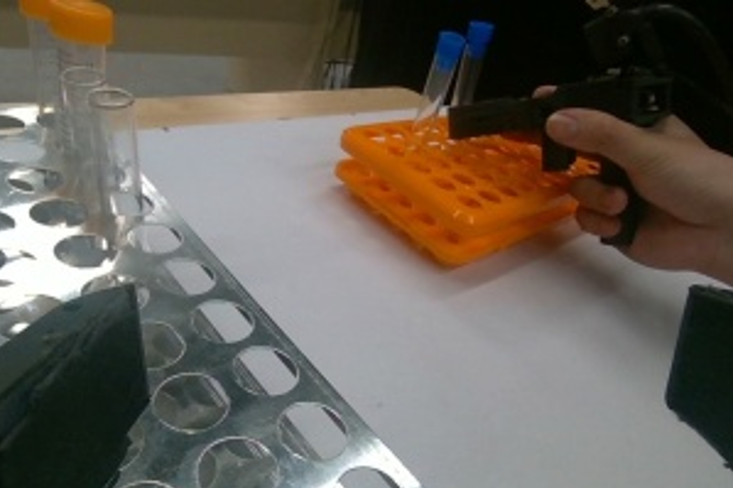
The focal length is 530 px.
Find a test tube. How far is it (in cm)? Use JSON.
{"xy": [479, 33], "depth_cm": 36.0}
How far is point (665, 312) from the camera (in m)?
0.387
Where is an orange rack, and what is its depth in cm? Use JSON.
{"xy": [467, 194], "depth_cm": 34.1}
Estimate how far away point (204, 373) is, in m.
0.146
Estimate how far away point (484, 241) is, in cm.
35.3
